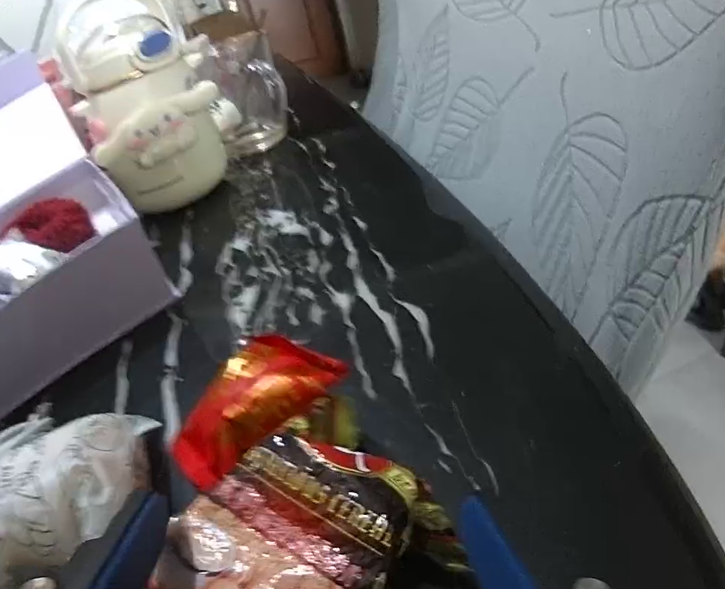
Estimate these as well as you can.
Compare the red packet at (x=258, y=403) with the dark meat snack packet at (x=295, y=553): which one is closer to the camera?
The dark meat snack packet
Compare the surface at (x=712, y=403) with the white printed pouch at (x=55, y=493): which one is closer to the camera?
The white printed pouch at (x=55, y=493)
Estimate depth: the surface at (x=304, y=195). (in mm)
Approx. 328 mm
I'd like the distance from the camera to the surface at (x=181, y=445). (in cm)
Approx. 15.7 cm
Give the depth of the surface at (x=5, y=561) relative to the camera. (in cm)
Approx. 9.1 cm
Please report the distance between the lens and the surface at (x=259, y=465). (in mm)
Approx. 112 mm
